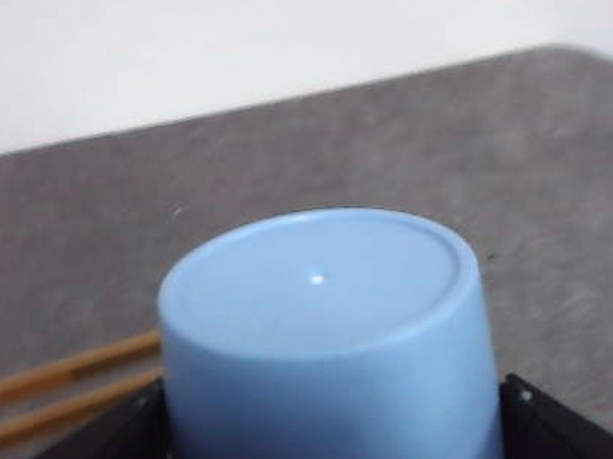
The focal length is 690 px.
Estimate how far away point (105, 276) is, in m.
0.474
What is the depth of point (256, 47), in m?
0.616
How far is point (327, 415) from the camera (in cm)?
9.8
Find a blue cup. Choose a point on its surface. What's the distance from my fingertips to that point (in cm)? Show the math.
Where the fingertips would meet: at (334, 400), depth ≈ 13.3 cm
Blue cup: at (332, 385), depth ≈ 9.7 cm
Ahead = object depth - fingertip depth = 9.7 - 13.3 = -3.6 cm
Right of the fingertips ≈ 0.0 cm
Down from the fingertips ≈ -0.9 cm
Straight-line distance = √(ahead² + right² + down²) = √((-3.6)² + 0.0² + (-0.9)²) = 3.7 cm
